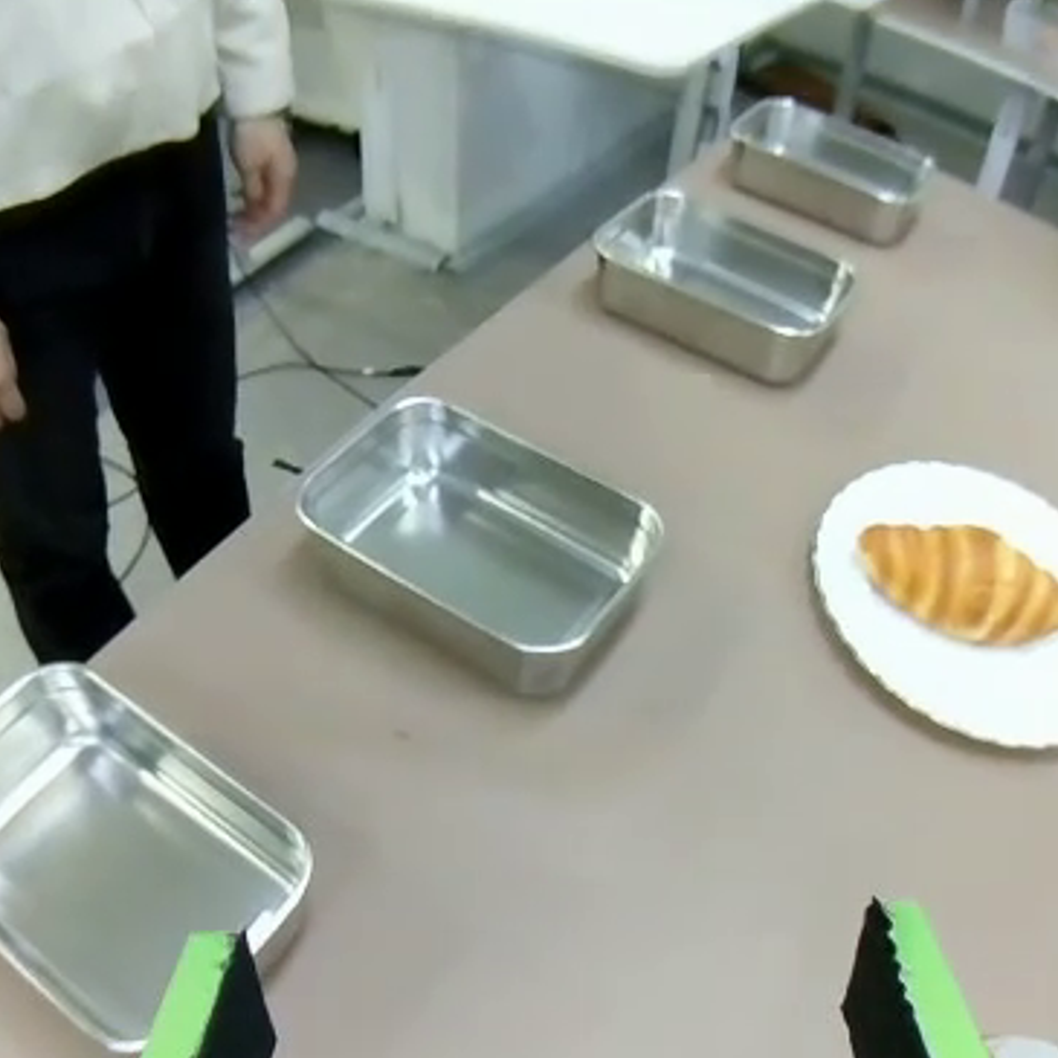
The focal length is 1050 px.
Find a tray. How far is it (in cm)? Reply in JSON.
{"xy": [450, 523], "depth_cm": 62.9}
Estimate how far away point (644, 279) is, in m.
0.723
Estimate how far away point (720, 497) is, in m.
0.660
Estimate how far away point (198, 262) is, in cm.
97.7
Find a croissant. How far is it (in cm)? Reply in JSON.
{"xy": [963, 581], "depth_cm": 57.3}
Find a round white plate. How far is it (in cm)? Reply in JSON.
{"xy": [1047, 694], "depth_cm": 56.5}
